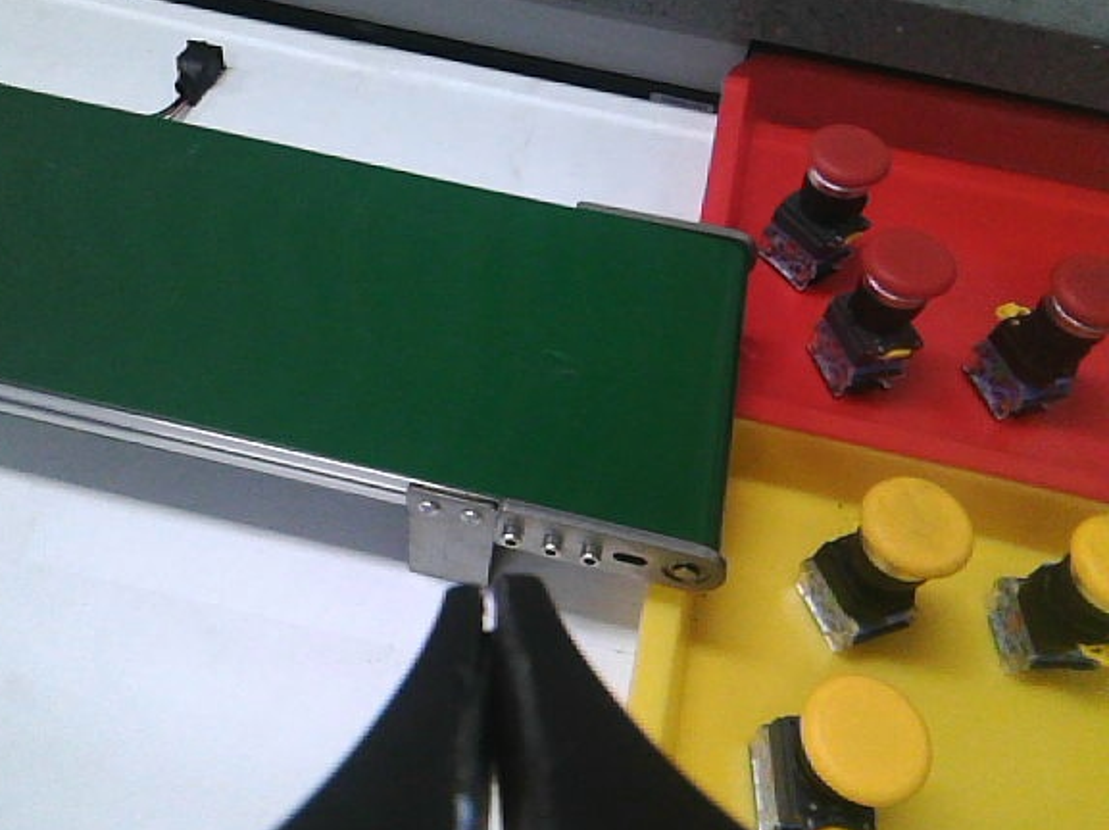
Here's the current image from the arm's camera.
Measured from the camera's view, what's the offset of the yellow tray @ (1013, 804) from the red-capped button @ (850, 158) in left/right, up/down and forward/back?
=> Right: 27 mm; down: 253 mm; back: 82 mm
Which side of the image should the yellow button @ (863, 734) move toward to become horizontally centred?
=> Left
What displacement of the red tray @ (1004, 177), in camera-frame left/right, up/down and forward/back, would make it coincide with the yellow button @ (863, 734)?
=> Left: 178 mm; down: 222 mm; back: 254 mm
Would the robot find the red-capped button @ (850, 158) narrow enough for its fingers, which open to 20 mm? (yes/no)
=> No
